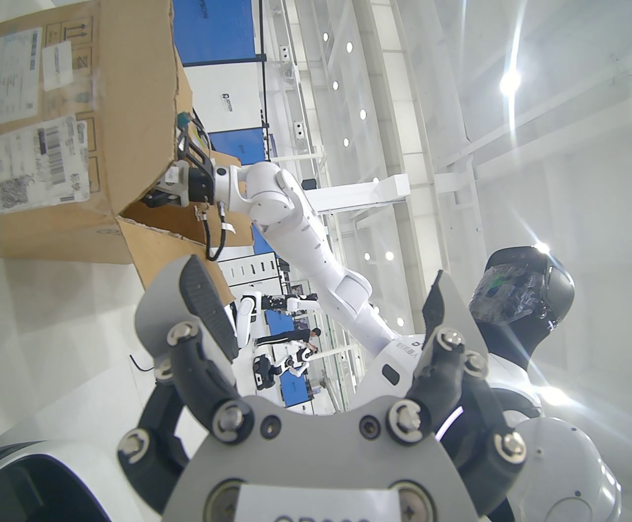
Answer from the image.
Operator: The spot at (75, 218) nearer to the lens than the spot at (358, 3)? Format: JSON
Robot: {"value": true}
Operator: Estimate how far from the lens the spot at (477, 236) is. I need it in m. Format: JSON
Robot: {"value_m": 4.44}
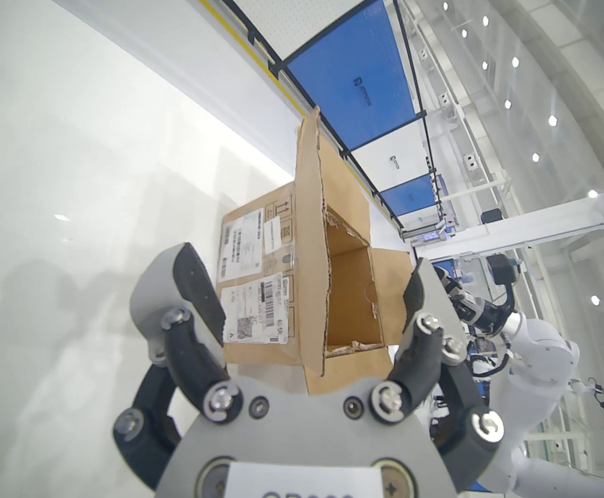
Operator: The spot at (369, 467) nearer to the lens than the spot at (473, 24)? Format: JSON
Robot: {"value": true}
Operator: Estimate how far from the lens the spot at (449, 97) is. I need it in m. Format: JSON
Robot: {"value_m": 5.07}
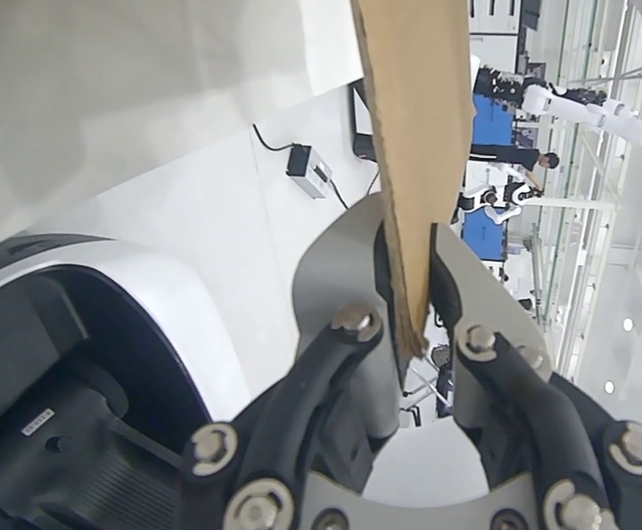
Operator: The spot at (150, 358) nearer to the lens than the spot at (138, 116)? Format: JSON
Robot: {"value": false}
Operator: Estimate how far from the lens the spot at (436, 245) is. I need it in m. Format: JSON
Robot: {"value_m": 0.12}
